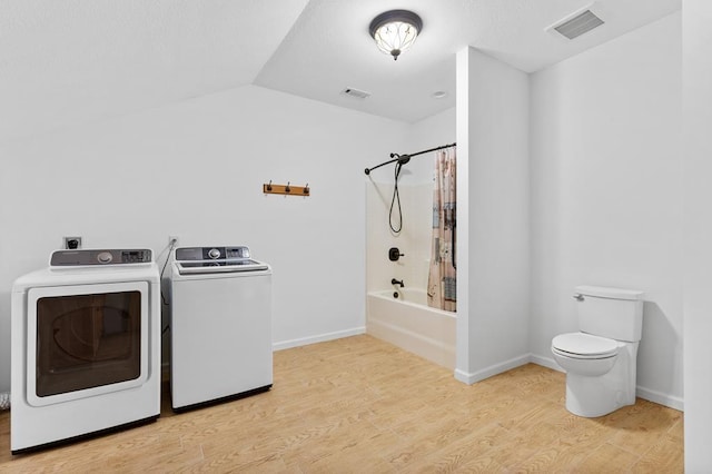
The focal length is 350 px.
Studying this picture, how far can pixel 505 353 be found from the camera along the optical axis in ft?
9.21

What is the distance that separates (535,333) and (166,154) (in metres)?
3.37

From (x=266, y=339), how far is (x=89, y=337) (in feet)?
3.25

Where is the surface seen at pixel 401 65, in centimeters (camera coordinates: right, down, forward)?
(36, -138, 282)

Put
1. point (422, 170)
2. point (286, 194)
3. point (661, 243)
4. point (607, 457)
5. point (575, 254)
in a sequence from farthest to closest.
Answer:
point (422, 170) > point (286, 194) > point (575, 254) > point (661, 243) > point (607, 457)

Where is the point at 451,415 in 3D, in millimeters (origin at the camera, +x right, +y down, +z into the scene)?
(575, 1080, 2115)

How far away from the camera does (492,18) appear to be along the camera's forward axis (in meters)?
2.23

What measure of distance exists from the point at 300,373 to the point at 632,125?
2990 mm

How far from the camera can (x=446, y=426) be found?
1993 mm

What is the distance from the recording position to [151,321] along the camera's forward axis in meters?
2.04

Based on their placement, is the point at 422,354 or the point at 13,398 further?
the point at 422,354

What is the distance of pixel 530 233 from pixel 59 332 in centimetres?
332

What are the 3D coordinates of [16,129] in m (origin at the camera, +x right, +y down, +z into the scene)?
(-2.08, -0.66, 2.14)

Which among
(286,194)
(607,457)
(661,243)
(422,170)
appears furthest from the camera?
(422,170)

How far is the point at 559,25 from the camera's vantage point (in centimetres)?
229

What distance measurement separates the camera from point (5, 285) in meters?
2.24

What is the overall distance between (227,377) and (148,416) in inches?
18.0

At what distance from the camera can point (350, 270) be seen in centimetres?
375

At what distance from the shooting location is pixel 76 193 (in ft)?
8.00

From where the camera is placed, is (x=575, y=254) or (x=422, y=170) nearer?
(x=575, y=254)

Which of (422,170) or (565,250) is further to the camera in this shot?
(422,170)

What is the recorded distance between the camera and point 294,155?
3379mm

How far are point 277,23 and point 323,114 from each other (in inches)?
56.8
